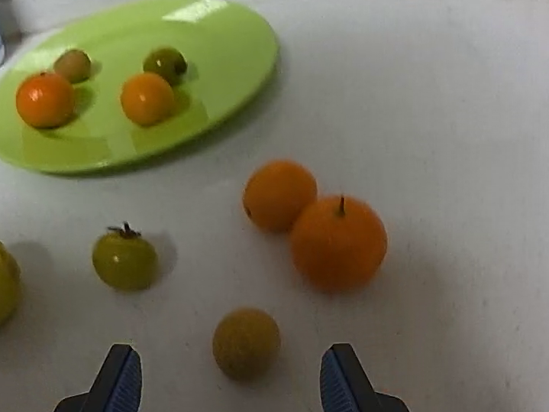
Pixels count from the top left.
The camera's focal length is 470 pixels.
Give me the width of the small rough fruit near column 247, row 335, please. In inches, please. 1 inch
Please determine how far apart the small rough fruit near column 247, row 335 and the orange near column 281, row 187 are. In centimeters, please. 7 centimeters
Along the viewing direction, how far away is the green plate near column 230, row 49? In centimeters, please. 33 centimeters
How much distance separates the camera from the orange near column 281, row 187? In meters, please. 0.21 meters
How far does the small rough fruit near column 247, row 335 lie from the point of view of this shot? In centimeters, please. 17 centimeters
